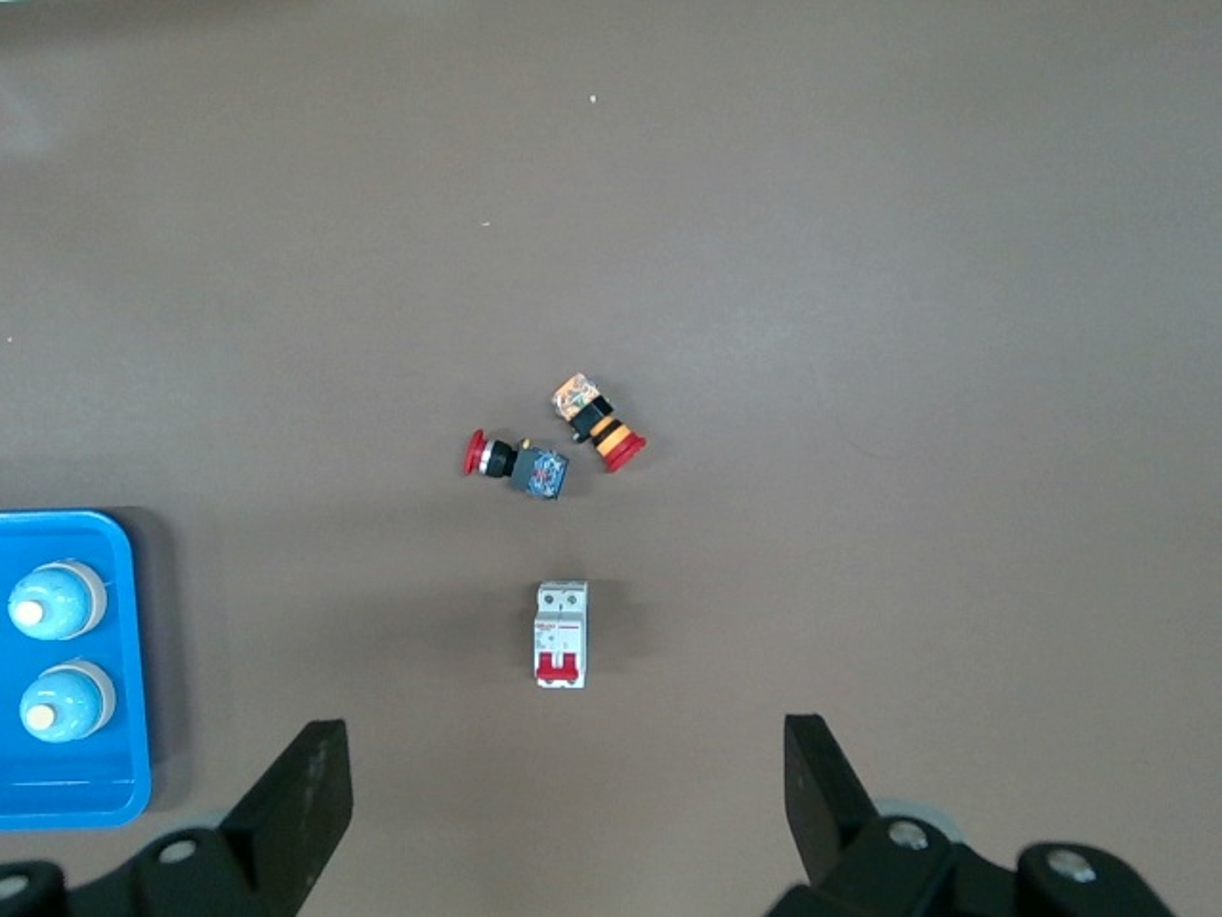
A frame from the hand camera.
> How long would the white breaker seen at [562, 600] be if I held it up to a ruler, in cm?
I make the white breaker seen at [562, 600] about 7.8cm.
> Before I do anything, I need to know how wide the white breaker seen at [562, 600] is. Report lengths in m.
Something like 0.037m.
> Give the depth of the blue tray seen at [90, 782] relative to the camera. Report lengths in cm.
Somewhere near 62.5cm.
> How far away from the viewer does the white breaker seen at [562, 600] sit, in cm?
Its depth is about 56.4cm.
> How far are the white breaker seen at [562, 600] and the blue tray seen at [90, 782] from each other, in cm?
Roughly 44.5cm.
